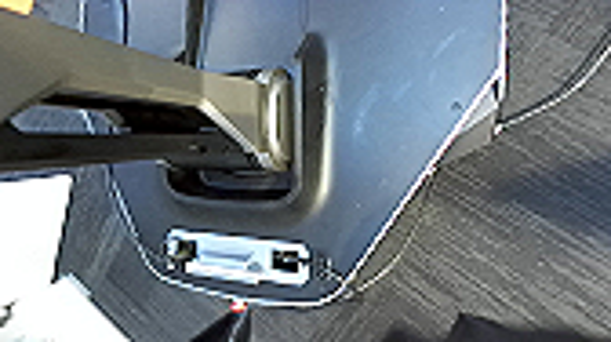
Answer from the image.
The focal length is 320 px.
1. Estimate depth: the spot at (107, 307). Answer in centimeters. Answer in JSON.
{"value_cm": 101.0}
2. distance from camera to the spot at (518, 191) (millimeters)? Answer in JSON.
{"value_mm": 576}
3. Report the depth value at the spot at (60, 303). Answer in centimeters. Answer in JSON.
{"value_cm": 100.3}
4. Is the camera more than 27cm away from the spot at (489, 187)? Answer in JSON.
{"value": true}
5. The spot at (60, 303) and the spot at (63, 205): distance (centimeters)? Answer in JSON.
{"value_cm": 31.3}
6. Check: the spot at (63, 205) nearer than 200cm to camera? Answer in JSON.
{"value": true}
